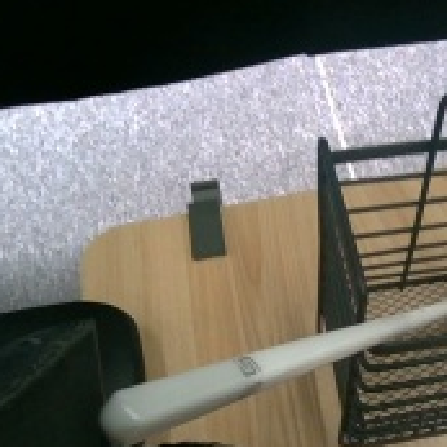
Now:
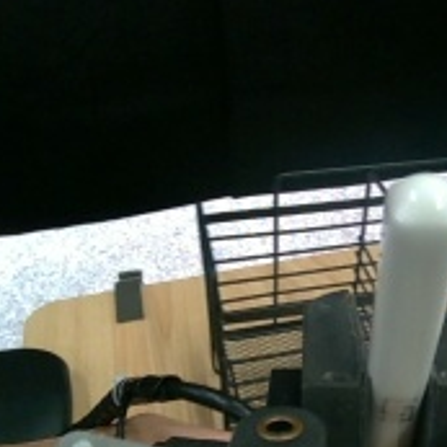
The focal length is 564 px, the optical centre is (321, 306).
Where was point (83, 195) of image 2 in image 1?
[141, 53]
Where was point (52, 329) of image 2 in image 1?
[116, 266]
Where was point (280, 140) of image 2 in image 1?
out of view
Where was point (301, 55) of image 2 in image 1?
out of view
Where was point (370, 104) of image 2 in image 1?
out of view
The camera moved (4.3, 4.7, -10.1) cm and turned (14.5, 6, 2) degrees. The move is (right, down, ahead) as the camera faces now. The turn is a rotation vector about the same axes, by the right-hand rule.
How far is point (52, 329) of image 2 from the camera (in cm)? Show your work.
In image 1: (116, 266)
Lens distortion: small
With the camera's turn undone = (116, 266) rotated by (-14.5, -6, -2) degrees = (43, 420)
Shift in y = 420 − 329 = 91 px
Pixels from centre = 420 − 306 = 114 px
Depth = (focal length × move down − pixels from centre × move ahead) / shift = (564 × 4.7 − 114 × (-10.1)) / 91 = (2650.8 − (-1151.4)) / 91 = 3802.2 / 91 = 41.8 cm
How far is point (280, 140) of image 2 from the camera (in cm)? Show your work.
In image 1: out of view, so can't triangulate
Depth ≈ 124.3 cm
